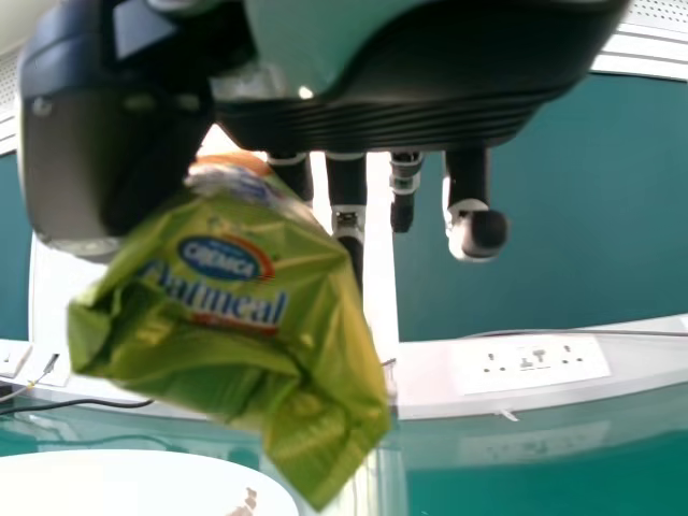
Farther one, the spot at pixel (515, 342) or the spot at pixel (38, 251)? the spot at pixel (38, 251)
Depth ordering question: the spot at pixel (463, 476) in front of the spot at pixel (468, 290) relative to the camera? yes
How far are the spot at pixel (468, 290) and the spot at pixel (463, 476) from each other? roughly 33.2 centimetres
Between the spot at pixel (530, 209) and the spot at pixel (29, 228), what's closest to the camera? the spot at pixel (530, 209)
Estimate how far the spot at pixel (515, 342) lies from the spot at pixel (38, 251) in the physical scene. roughly 96.2 centimetres
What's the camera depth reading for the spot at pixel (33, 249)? roughly 72.0 centimetres
